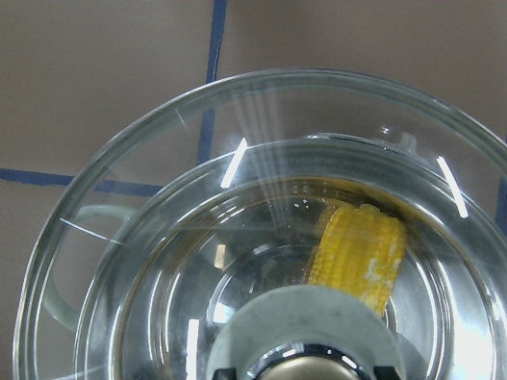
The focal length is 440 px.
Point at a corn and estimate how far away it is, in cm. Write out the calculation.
Pixel: (362, 247)
Edges: (321, 239), (398, 268)
Apparent size = sqrt((398 - 321)^2 + (268 - 239)^2) = 82 px
Real size ≈ 5.1 cm
Distance from the camera = focal length * real size / apparent size = 440 * 5.1 / 82 = 27.4 cm
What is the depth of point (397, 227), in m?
0.265
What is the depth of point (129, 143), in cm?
19.2
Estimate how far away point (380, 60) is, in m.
0.350
